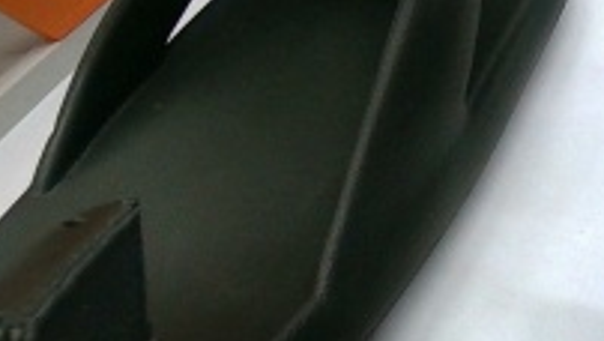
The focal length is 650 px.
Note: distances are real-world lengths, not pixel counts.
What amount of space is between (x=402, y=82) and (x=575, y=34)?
11.7 centimetres

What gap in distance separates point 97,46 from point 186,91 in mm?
27

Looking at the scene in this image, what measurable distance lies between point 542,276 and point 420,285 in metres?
0.029

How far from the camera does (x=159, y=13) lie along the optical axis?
18.9 centimetres

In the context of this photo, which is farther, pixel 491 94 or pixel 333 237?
pixel 491 94

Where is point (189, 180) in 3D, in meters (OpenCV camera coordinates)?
(-0.027, 0.003, 0.160)

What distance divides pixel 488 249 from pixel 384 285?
0.134ft

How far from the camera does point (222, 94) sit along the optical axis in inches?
7.30

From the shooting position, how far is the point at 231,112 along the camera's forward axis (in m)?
0.179

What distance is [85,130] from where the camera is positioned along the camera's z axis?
17.2 cm

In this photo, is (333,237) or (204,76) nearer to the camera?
(333,237)

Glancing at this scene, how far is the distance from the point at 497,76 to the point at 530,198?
34 millimetres

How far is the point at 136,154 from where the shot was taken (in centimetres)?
17.0

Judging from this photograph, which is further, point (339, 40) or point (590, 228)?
point (339, 40)

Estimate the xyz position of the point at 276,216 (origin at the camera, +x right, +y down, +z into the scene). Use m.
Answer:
(-0.006, 0.011, 0.147)

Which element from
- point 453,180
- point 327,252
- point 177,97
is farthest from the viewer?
point 177,97

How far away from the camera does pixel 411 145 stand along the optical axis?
0.459ft

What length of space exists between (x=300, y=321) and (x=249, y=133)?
0.214 ft

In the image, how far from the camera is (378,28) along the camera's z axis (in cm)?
20.8

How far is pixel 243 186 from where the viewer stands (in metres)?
0.156

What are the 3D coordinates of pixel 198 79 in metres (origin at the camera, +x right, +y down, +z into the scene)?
(-0.030, -0.026, 0.192)

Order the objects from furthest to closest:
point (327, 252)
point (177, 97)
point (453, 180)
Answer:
point (177, 97) → point (453, 180) → point (327, 252)

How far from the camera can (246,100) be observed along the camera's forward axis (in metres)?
0.182
